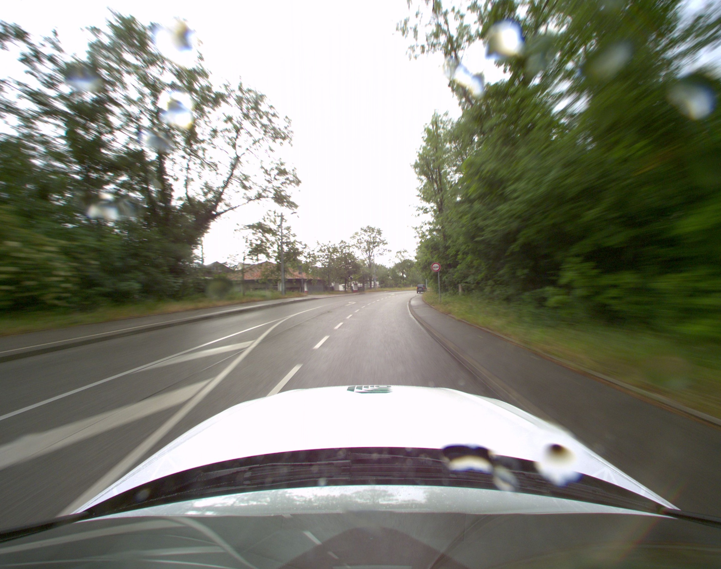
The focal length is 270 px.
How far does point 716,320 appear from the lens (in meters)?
3.60

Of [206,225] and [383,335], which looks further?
[206,225]

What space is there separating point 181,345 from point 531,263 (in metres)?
10.4

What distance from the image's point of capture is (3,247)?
27.0ft

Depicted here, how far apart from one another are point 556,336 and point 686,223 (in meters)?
2.77

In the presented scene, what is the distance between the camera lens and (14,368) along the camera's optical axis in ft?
16.5

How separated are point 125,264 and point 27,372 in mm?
10609

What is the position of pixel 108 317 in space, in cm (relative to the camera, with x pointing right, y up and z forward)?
(-1006, -135, 1055)

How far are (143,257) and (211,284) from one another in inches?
259

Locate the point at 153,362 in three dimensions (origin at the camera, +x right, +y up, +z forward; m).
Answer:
(-4.25, -1.56, 5.40)

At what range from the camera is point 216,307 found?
54.0ft

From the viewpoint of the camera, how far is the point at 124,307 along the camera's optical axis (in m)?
11.5

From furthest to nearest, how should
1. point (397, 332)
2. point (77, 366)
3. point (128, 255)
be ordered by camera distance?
point (128, 255), point (397, 332), point (77, 366)

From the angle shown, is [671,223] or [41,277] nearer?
[671,223]

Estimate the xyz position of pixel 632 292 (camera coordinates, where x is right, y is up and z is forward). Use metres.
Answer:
(5.35, -0.19, 5.41)

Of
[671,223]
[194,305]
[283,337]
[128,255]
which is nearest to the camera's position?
[671,223]

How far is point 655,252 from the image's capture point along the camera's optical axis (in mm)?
4905

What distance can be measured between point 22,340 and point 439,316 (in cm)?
1282

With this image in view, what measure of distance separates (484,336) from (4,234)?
14.7 metres

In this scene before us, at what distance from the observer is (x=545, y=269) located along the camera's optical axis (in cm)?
835

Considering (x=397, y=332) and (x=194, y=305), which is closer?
(x=397, y=332)

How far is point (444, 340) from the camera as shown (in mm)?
6826

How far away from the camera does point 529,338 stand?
16.9ft
